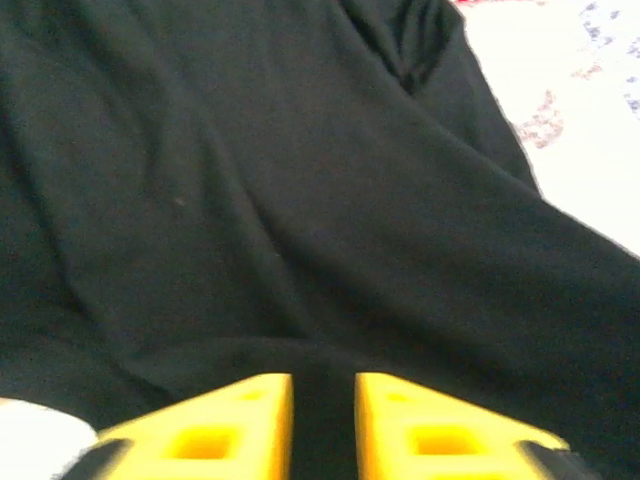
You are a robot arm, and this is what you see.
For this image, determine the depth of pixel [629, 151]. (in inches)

The depth is 20.0 inches.

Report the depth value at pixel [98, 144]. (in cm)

It's roughly 21.0 centimeters from the lens.

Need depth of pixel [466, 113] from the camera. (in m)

Around 0.347 meters.

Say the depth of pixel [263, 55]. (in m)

The depth is 0.279 meters.

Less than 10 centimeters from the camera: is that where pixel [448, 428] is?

yes

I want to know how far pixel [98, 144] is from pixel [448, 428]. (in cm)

roughly 20.5 centimeters

